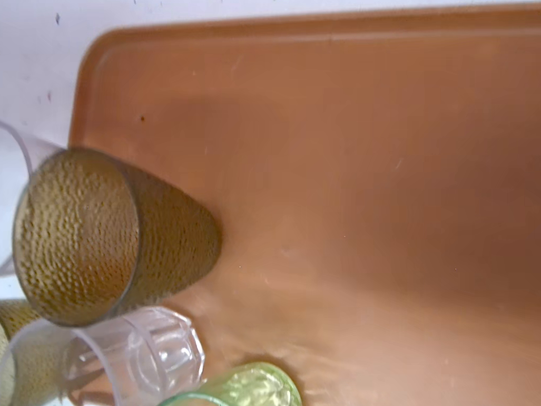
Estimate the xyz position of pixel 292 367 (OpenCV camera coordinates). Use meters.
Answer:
(0.013, 0.098, 0.217)

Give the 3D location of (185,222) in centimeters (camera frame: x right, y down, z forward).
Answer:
(-4.5, 1.0, 18.5)

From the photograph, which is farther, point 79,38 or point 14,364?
point 79,38

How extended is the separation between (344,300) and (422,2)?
0.174 metres

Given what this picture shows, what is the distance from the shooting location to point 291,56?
24.3 centimetres

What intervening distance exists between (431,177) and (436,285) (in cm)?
5.7

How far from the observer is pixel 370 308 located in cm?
20.6

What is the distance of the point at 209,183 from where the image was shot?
0.826 ft

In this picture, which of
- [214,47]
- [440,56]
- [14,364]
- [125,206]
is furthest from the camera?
[214,47]

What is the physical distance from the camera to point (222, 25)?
0.851ft

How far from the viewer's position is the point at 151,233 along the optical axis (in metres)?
0.155

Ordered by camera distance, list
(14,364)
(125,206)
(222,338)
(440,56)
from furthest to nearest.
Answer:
1. (222,338)
2. (440,56)
3. (14,364)
4. (125,206)

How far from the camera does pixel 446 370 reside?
18.9 centimetres

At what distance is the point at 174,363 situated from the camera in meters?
0.208

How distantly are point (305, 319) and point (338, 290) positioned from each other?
0.028m

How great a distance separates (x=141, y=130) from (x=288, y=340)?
18.3cm

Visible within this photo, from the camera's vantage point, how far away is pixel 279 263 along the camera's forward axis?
0.746ft

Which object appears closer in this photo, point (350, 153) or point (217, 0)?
point (350, 153)

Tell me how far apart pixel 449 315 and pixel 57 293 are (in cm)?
20.1

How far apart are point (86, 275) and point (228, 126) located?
136 millimetres

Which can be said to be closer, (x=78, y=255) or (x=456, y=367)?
(x=78, y=255)

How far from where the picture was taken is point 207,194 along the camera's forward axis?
0.824ft

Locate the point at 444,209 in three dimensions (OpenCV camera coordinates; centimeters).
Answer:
(9.8, 0.4, 20.0)
